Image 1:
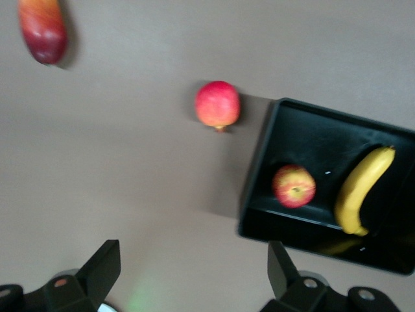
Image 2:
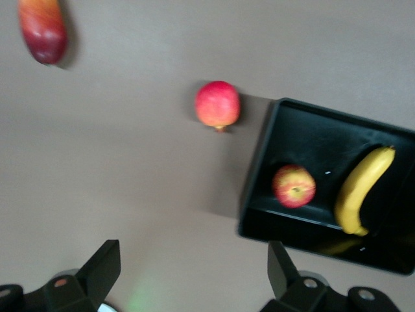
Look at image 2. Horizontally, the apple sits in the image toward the right.
